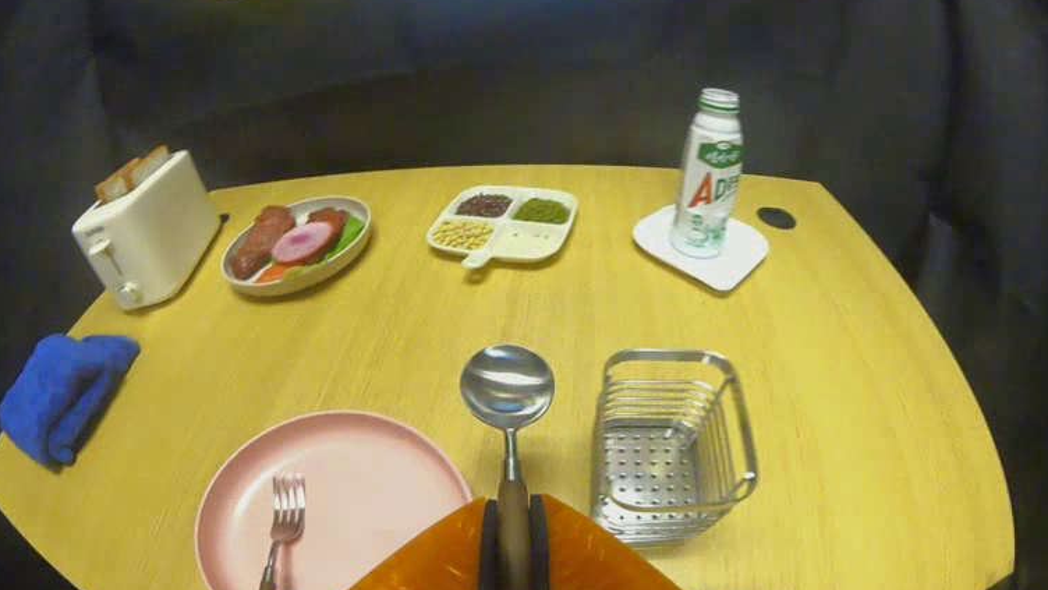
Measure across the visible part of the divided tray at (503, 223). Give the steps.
Physical size ≈ 16.9 cm
Edges: (431, 227), (572, 227)
Apparent size = 572 - 431 = 141 px
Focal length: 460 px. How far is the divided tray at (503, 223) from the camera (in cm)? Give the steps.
Distance from the camera = focal length · physical size / apparent size = 460 · 16.9 / 141 = 55.1 cm
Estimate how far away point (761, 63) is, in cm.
48.6
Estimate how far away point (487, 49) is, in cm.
54.7
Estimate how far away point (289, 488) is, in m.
0.284
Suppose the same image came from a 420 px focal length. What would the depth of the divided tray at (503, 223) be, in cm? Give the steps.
Distance from the camera = focal length · physical size / apparent size = 420 · 16.9 / 141 = 50.3 cm
